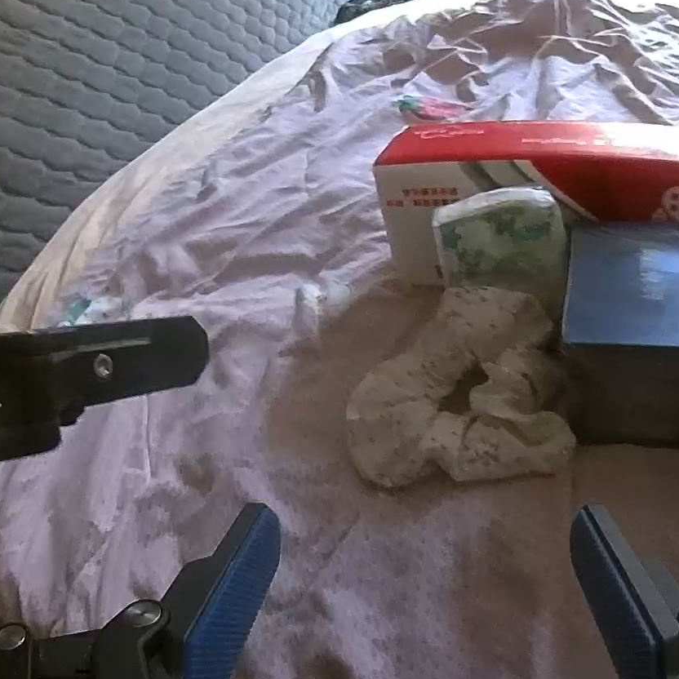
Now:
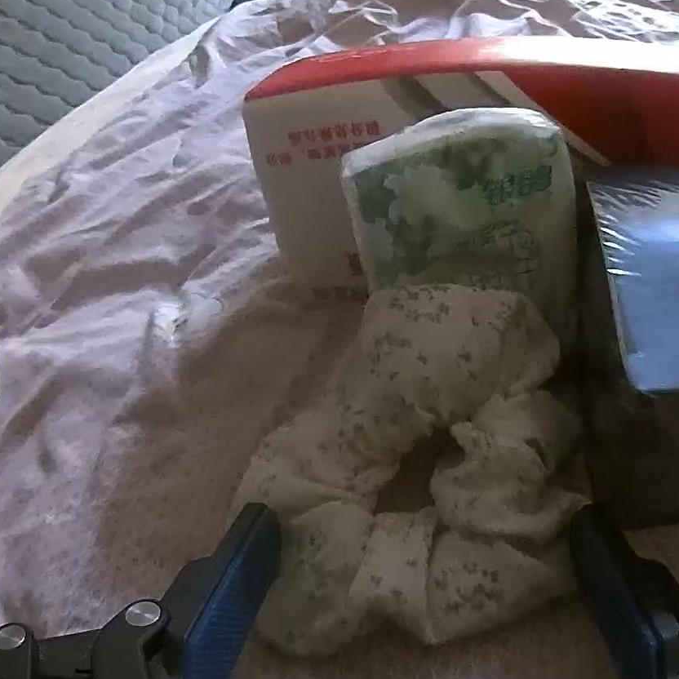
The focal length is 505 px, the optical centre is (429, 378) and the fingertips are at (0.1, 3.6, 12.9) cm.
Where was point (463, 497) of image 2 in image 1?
[482, 398]
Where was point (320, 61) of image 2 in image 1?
[421, 136]
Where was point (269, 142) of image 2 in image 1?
[390, 192]
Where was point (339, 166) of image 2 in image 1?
[431, 217]
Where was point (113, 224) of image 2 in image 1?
[259, 224]
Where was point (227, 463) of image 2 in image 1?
[350, 383]
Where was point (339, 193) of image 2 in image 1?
[431, 233]
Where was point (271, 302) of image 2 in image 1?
[384, 290]
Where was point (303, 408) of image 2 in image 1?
[401, 352]
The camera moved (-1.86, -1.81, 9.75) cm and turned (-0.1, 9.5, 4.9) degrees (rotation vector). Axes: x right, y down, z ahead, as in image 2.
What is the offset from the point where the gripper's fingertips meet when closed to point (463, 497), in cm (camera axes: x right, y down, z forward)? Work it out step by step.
Match in image 1: (482, 398)
Lens distortion: small
With the camera's turn undone = (482, 398) rotated by (0.1, -9.5, -4.9) degrees = (400, 396)
Disparity in y = 396 - 497 = -101 px
Pixels from centre = 396 - 378 = 18 px
Depth = (focal length * move down - pixels from centre * move ahead) / disparity = (505 * (-1.81) - 18 * 9.75) / (-101) = (-914.05 - 175.5) / (-101) = -1089.55 / (-101) = 10.8 cm
Right of the camera = (x - centre x) * depth / focal length = (463 - 429) * 10.8 / 505 = 0.7 cm
Down from the camera = (y - centre y) * depth / focal length = (497 - 378) * 10.8 / 505 = 2.5 cm
Offset = (right, down, depth) - fingertips = (0.7, 2.5, 10.8) - (0.1, 3.6, 12.9) = (0.6, -1.1, -2.1) cm
Between the fingers? maybe
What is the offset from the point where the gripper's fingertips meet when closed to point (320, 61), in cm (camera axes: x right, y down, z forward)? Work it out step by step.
Match in image 1: (421, 136)
Lens distortion: too large to triangulate
Estimated depth ≈ 14.7 cm
Right of the camera ≈ -3.8 cm
Down from the camera ≈ -11.0 cm
Offset = (right, down, depth) - fingertips = (-3.8, -11.0, 14.7) - (0.1, 3.6, 12.9) = (-3.9, -14.6, 1.8) cm
Between the fingers? no
